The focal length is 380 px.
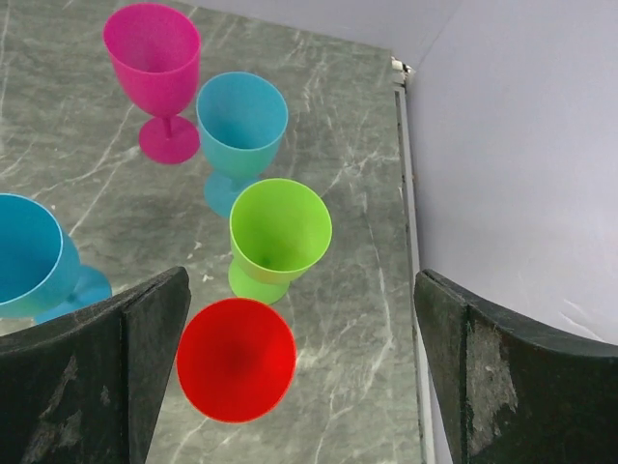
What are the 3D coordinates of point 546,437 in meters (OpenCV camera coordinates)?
(0.044, 0.039, 0.071)

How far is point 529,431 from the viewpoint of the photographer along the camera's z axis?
7.4 cm

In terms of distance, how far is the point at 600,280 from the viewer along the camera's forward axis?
293mm

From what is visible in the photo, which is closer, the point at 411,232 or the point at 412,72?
the point at 411,232

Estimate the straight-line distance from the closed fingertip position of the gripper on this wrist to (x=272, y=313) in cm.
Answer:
14.7

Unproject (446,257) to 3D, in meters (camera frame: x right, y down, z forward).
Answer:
(0.172, 0.038, 0.502)

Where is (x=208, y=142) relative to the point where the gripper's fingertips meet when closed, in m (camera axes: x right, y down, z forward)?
(-0.092, -0.093, 0.185)

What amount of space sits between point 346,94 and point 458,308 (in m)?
0.54

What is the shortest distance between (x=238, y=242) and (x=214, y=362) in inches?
4.25

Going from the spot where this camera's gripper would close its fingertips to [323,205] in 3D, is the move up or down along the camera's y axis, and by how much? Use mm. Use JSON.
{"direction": "up", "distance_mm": 37}

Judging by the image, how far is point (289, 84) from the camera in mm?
571

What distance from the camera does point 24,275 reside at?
0.33 meters

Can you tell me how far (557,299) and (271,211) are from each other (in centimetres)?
26.5

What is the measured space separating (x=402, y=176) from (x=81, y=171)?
43.5cm

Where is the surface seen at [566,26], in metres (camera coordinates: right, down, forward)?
(0.236, -0.191, 0.354)

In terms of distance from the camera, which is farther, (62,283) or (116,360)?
(62,283)

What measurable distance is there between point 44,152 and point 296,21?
1.349ft

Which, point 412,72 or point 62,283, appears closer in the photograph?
point 62,283

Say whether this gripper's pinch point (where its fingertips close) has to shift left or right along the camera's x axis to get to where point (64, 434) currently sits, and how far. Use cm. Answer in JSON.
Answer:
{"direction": "left", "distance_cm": 4.6}

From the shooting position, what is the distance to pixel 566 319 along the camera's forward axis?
317 mm

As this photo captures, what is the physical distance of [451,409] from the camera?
11.1 centimetres

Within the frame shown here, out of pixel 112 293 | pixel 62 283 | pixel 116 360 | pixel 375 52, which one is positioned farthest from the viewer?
pixel 375 52

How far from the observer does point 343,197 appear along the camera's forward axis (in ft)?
1.72

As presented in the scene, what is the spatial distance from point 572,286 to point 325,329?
25.6cm

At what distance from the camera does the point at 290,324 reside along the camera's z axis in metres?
0.45

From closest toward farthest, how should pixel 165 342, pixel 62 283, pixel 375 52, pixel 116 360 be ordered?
pixel 116 360, pixel 165 342, pixel 62 283, pixel 375 52

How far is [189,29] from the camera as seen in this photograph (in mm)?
364
